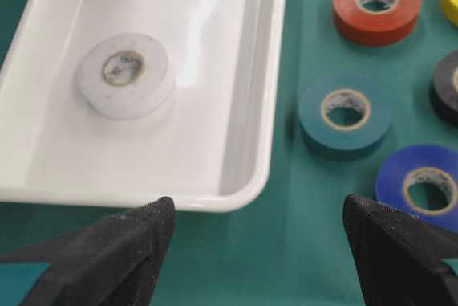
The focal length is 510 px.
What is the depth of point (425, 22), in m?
0.438
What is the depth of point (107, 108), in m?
0.404
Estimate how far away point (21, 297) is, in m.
0.090
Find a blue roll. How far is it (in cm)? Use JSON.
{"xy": [419, 164], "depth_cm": 36.0}
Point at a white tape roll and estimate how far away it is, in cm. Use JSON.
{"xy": [125, 76], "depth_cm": 42.1}
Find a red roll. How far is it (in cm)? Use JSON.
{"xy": [366, 27], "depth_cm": 41.8}
